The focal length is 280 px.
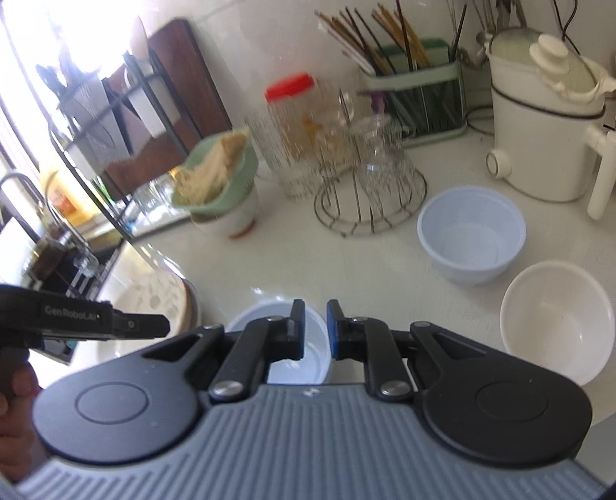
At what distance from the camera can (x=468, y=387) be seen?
0.050m

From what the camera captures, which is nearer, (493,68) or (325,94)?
(493,68)

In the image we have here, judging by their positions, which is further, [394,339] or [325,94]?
[325,94]

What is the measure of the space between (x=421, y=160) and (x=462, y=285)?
0.825 ft

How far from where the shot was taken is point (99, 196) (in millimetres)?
607

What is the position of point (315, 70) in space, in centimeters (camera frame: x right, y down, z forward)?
(0.7, -32.0, 48.6)

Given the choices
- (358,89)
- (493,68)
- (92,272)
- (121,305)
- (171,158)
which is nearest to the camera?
(493,68)

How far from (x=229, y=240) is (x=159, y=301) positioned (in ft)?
0.515

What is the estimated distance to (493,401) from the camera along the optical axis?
4.4 cm

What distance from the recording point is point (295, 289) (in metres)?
0.347

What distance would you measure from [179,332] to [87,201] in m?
0.865

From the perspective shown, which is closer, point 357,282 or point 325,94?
point 357,282

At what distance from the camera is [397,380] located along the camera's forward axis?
0.057 m

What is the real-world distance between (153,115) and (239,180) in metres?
0.221

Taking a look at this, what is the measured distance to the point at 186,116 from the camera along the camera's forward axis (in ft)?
1.550

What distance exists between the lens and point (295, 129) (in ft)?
1.410

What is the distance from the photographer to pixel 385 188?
1.044 feet

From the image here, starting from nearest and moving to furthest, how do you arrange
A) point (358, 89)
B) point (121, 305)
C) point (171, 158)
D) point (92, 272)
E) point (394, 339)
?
point (394, 339)
point (121, 305)
point (358, 89)
point (171, 158)
point (92, 272)

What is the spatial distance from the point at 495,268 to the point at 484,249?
0.246ft

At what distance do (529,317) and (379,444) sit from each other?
265mm

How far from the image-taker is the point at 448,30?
0.397 metres

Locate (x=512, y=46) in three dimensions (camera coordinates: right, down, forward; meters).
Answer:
(0.263, -0.248, 0.239)

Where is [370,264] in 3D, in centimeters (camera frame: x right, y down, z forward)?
(7.0, 3.5, 33.5)
